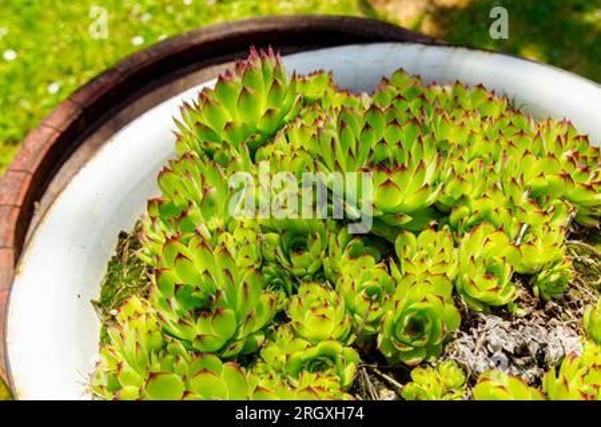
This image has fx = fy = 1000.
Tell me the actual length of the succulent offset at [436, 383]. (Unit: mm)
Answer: 36 millimetres
